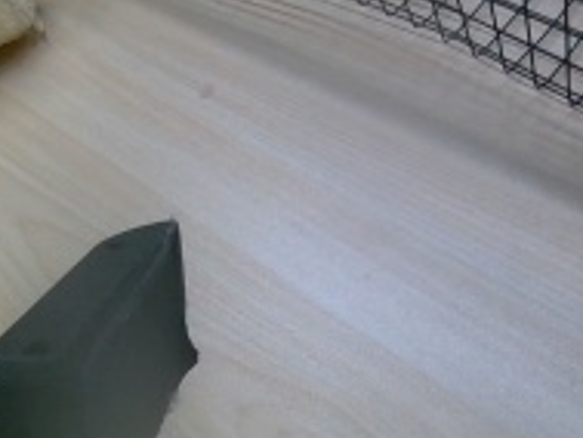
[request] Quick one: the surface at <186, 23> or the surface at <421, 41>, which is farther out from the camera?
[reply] The surface at <186, 23>
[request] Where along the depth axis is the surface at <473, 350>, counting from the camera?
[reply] 17 centimeters
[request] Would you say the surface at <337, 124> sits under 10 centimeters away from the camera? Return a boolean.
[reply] False
